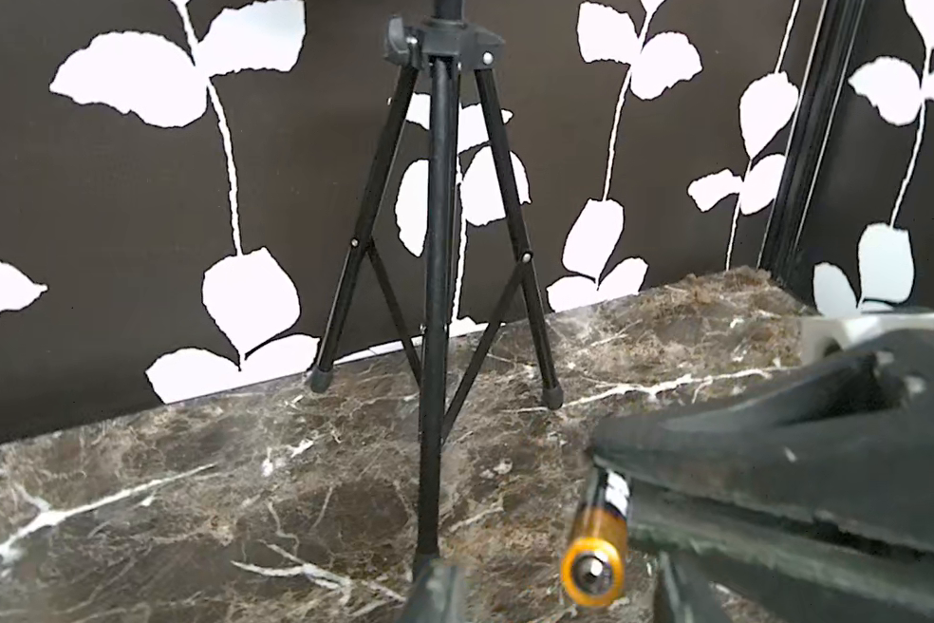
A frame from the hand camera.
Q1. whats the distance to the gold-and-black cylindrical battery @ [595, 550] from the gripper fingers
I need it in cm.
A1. 2.0 cm

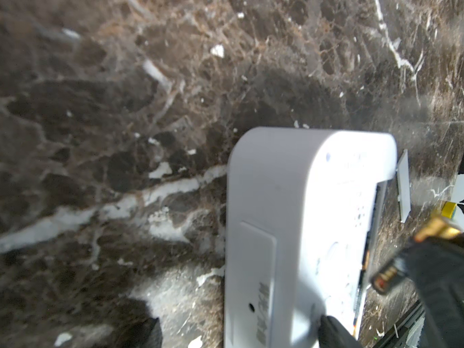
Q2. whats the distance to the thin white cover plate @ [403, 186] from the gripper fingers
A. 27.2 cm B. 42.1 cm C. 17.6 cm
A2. A.

